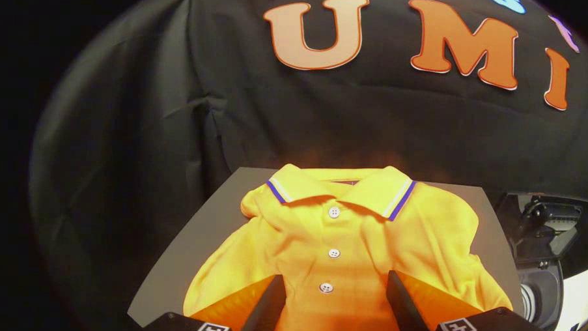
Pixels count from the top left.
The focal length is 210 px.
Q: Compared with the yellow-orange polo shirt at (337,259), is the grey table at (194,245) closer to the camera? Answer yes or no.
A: no
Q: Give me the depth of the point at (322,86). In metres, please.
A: 0.672 metres
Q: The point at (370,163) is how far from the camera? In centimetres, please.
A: 77.1 centimetres
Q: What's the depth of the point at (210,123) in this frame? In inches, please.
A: 30.7 inches
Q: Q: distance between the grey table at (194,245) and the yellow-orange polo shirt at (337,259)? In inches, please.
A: 6.8 inches
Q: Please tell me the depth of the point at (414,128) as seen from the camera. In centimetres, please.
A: 62.4 centimetres
